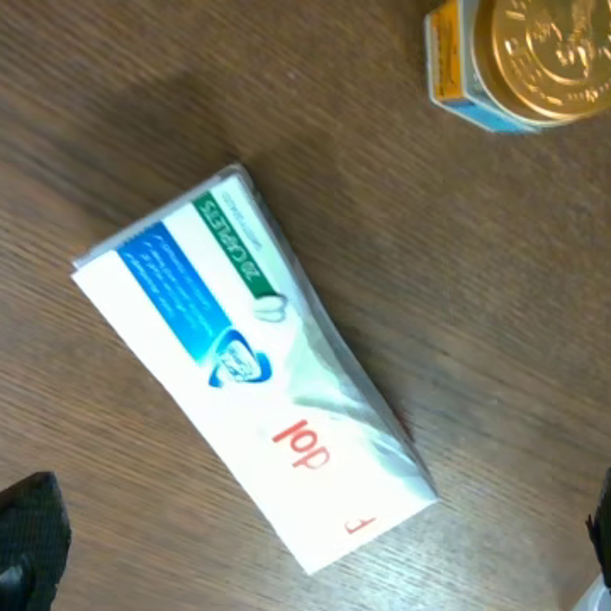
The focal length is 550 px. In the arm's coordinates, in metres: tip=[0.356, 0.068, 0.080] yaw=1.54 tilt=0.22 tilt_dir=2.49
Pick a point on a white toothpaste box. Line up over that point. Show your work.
White toothpaste box: at (196, 287)
Where the gripper would land: (304, 370)
Offset right in the picture ≈ -0.028 m
Offset up in the picture ≈ 0.024 m
Picture right, in the arm's axes = (cos(yaw), sin(yaw)) = (cos(1.54), sin(1.54)) = (0.031, 1.000)
Picture up, in the arm's axes = (-sin(yaw), cos(yaw)) = (-1.000, 0.031)
Move = offset right × picture right + offset up × picture up = -0.028 × (0.031, 1.000) + 0.024 × (-1.000, 0.031) = (-0.025, -0.027) m
Goal = tip + move = (0.356, 0.068) + (-0.025, -0.027) = (0.331, 0.041) m
Distance to move = √((-0.025)² + (-0.027)²) = 0.037 m
Lined up to begin with (within 0.02 m)? 0.037 ≥ 0.02, so no
